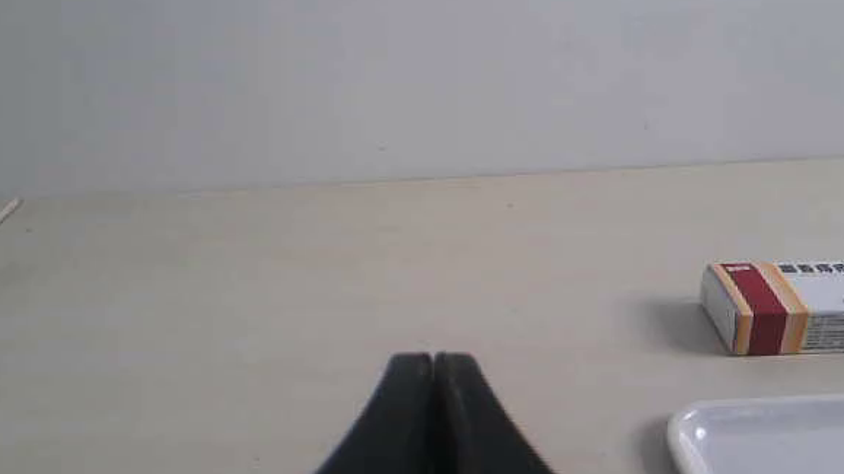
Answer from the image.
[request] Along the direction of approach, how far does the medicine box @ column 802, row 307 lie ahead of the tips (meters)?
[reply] 0.282
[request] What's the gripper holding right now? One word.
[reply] Nothing
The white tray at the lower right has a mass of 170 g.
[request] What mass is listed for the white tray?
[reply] 170 g
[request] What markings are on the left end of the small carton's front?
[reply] It has a dark red vertical band with an orange-tan stripe on each side.
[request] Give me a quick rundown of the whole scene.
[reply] A pale tabletop meets a plain light grey wall at the back, with most of the surface empty. A small printed carton and part of a white tray are at the right, both cut off by the frame. The dark gripper tips show at the bottom center.
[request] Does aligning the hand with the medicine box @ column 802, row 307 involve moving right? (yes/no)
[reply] yes
